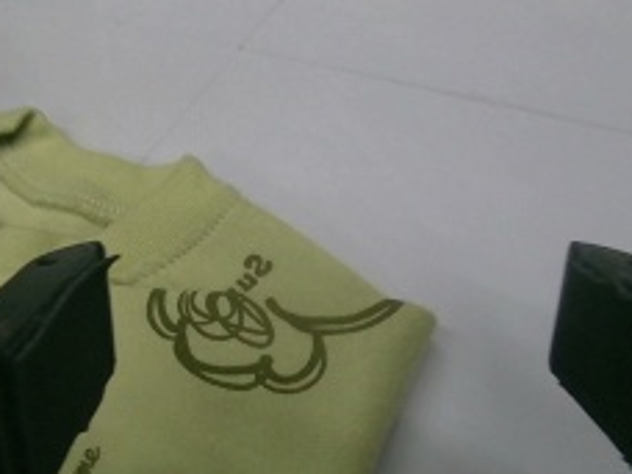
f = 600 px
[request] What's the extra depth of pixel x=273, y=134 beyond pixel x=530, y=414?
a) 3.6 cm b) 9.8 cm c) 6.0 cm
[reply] c) 6.0 cm
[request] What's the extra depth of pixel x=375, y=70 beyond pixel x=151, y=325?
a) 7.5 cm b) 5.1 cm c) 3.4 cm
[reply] a) 7.5 cm
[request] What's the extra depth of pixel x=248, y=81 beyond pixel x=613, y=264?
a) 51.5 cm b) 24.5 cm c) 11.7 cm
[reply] c) 11.7 cm
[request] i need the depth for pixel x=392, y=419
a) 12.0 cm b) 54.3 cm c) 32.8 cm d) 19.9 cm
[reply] a) 12.0 cm
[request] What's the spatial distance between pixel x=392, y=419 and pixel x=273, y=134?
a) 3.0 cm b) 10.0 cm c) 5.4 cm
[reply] b) 10.0 cm
